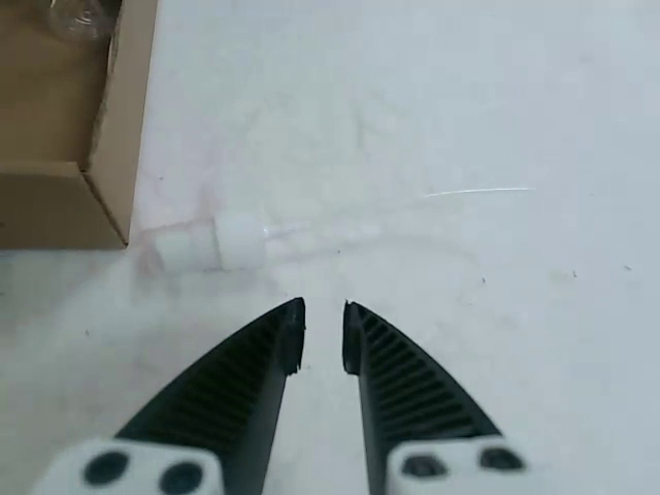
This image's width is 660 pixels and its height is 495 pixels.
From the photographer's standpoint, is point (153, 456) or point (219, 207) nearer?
point (153, 456)

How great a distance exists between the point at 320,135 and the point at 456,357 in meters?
0.117

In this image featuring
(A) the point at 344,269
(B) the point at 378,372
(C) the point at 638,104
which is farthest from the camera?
(C) the point at 638,104

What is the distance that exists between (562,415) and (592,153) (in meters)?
0.136

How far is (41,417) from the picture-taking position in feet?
0.515

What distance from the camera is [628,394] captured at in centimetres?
19.6

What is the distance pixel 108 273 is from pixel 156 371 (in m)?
0.043

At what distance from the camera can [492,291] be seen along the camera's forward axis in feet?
0.662

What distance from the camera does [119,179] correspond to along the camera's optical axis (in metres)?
0.164

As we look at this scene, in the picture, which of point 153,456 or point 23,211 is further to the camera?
point 23,211

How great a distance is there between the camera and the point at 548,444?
0.181 metres

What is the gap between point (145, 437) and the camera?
0.269ft

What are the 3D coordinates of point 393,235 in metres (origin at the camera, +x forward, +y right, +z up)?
(0.205, 0.024, 0.005)

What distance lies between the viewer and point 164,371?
0.553 feet

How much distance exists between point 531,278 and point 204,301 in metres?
0.141

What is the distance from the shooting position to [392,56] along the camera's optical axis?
0.801 ft

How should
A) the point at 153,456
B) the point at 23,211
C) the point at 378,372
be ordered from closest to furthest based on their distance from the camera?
the point at 153,456 < the point at 378,372 < the point at 23,211

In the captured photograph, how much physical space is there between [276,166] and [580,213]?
5.80 inches

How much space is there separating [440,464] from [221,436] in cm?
3.9

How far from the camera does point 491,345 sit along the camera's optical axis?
192 mm

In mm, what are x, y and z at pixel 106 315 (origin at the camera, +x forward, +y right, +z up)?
(174, -87, -25)

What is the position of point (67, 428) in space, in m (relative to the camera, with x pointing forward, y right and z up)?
(0.157, -0.092, -0.061)

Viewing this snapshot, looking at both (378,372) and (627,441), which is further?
(627,441)
